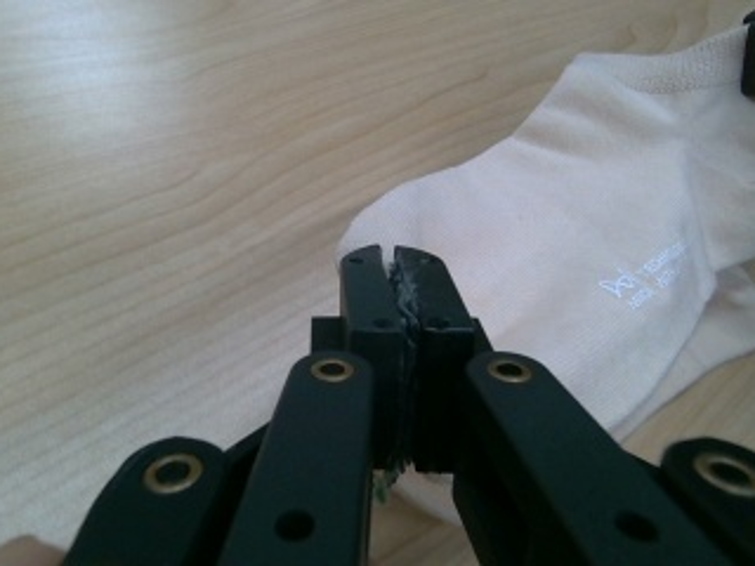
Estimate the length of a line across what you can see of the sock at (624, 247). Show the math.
Actual span: about 11.1 cm
Opposite edges: (531, 117), (709, 366)
Span in the image = sqrt((709 - 531)^2 + (366 - 117)^2) = 306 px
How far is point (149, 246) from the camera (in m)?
0.17
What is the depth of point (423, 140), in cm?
21.9
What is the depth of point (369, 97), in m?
0.23
